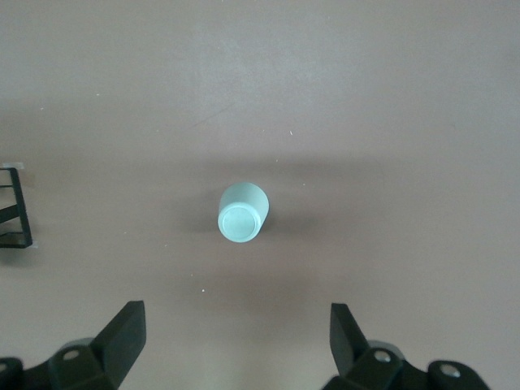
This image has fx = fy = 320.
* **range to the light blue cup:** 41 centimeters
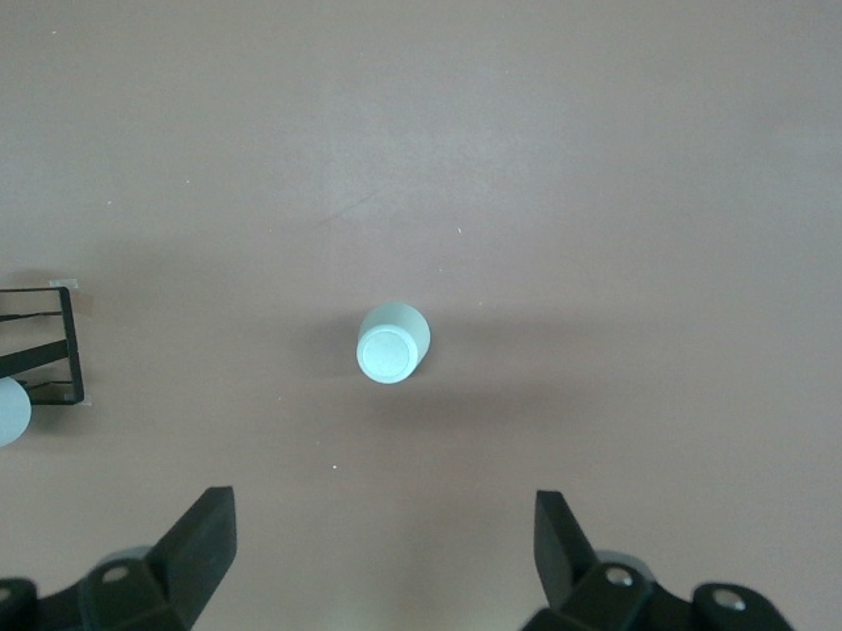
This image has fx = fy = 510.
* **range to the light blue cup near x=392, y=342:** 47 centimeters
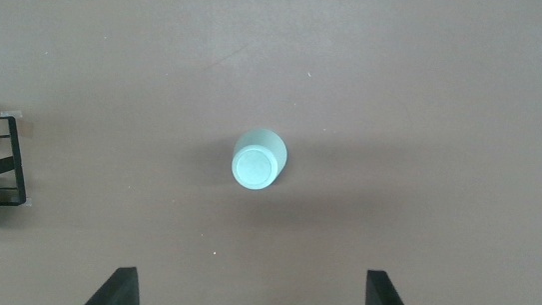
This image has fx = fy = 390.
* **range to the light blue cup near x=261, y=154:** 47 centimeters
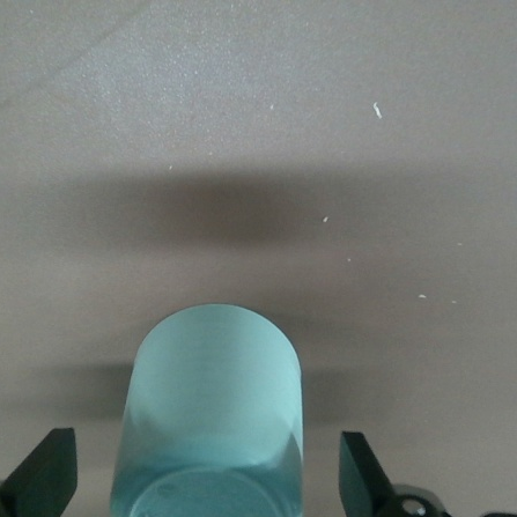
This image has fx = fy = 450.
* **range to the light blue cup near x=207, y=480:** 12 centimeters
